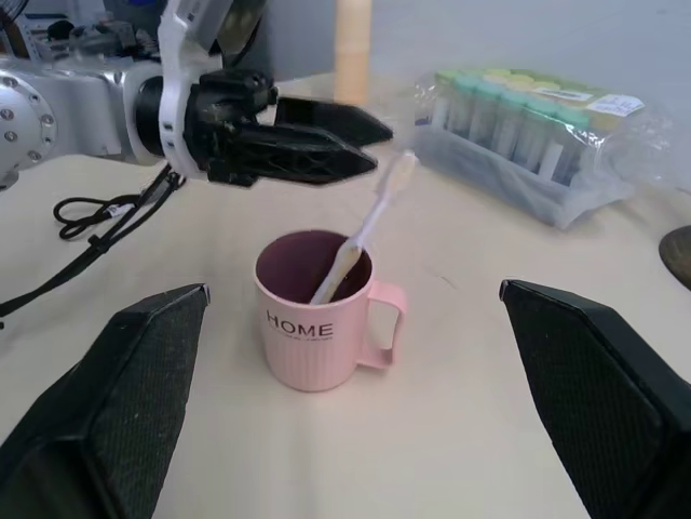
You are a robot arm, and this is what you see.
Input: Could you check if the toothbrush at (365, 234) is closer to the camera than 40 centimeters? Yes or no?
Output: Yes
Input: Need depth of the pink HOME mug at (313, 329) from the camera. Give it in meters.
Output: That's 0.255 meters.
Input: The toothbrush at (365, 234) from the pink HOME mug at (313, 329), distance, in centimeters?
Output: Looks like 6.5 centimeters.
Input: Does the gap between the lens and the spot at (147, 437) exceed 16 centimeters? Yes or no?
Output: No
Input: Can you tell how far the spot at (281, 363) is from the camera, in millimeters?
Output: 294 millimeters or so.
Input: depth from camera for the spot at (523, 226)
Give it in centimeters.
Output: Around 48.4 centimeters.
